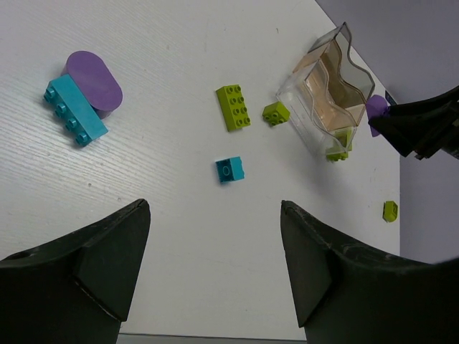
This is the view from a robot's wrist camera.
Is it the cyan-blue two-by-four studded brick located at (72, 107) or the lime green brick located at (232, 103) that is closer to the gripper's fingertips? The cyan-blue two-by-four studded brick.
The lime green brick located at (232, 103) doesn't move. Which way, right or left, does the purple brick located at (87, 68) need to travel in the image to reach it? Right.
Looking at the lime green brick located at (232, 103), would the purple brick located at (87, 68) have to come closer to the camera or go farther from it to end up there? Farther.
